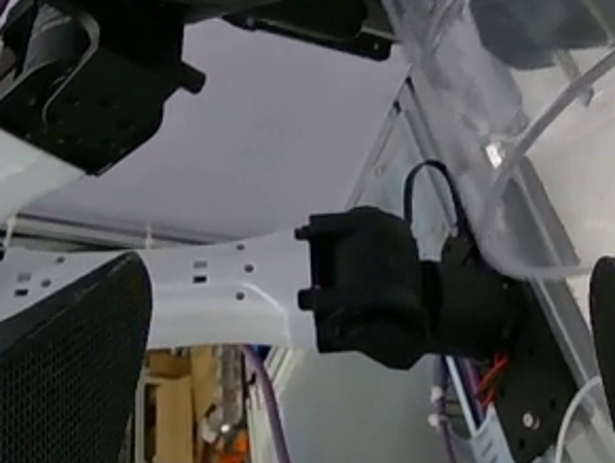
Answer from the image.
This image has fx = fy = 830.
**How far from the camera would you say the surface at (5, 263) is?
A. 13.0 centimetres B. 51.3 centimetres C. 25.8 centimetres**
B. 51.3 centimetres

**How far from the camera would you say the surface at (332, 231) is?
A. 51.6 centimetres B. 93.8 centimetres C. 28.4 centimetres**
A. 51.6 centimetres

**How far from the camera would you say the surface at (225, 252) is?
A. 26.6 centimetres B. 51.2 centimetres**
B. 51.2 centimetres

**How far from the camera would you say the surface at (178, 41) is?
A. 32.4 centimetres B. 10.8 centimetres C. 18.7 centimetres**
A. 32.4 centimetres

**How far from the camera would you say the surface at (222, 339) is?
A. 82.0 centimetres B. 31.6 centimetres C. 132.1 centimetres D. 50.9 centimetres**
D. 50.9 centimetres

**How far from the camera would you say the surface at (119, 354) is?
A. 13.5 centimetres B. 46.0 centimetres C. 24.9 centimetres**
A. 13.5 centimetres

